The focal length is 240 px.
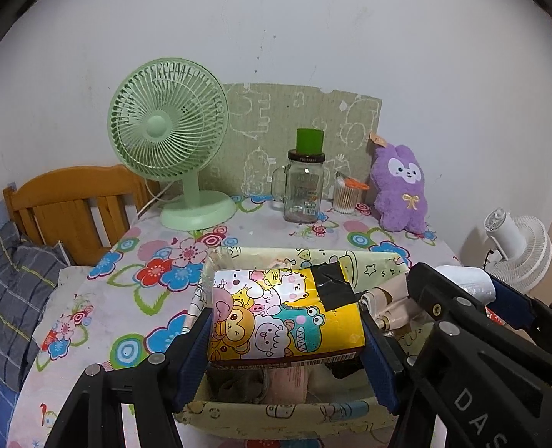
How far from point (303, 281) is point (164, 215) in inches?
17.00

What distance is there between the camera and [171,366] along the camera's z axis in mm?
66

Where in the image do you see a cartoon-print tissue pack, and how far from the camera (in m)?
[282, 314], 0.104 m

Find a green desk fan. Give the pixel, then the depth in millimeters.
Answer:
(168, 135), 316 millimeters

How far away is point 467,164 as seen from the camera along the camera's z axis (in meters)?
0.525

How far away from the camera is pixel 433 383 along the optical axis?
0.142ft

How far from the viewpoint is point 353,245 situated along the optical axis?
41.5 cm

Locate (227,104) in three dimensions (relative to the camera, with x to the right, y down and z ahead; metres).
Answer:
(-0.075, -0.187, 0.329)

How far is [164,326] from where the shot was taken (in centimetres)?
24.3

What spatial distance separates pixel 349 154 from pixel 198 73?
39.7 centimetres

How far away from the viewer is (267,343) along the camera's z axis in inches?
3.70

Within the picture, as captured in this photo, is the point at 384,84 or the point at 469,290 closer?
the point at 469,290

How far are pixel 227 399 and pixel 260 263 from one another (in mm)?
125

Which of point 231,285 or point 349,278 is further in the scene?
point 349,278

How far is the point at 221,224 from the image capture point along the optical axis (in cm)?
46.5

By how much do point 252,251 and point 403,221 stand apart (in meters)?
0.376

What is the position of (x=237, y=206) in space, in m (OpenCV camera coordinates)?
(-0.087, -0.041, 0.539)

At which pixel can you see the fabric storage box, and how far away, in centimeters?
(282, 418), 9.0 centimeters

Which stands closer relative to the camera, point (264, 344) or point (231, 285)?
point (264, 344)

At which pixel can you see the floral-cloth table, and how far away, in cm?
[158, 251], 37.8 cm

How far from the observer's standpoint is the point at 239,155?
1.839ft
